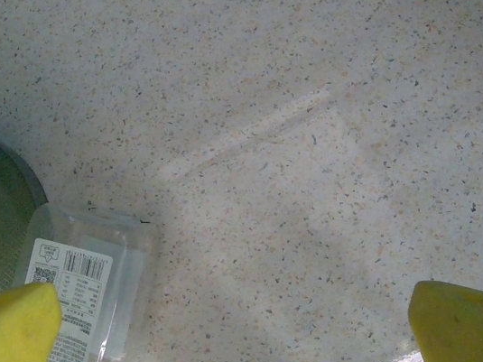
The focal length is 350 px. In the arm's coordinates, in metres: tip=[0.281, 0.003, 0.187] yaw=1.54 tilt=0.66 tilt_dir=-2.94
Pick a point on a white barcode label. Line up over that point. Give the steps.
White barcode label: pixel (78, 273)
Spot straight below the gripper: (274, 257)
Offset right in the image ≈ -0.127 m
Offset up in the image ≈ -0.008 m
Image right, in the arm's axes = (cos(yaw), sin(yaw)) = (cos(1.54), sin(1.54)) = (0.031, 1.000)
Image up, in the arm's axes = (-sin(yaw), cos(yaw)) = (-1.000, 0.031)
Move = offset right * image right + offset up * image up = -0.127 * (0.031, 1.000) + (-0.008) * (-1.000, 0.031) = (0.004, -0.127) m
New position = tip + move = (0.281, 0.003) + (0.004, -0.127) = (0.285, -0.124) m
Length of the move = sqrt(0.004^2 + (-0.127)^2) = 0.127 m
Lined up already (within 0.02 m)? 0.127 >= 0.02, so no
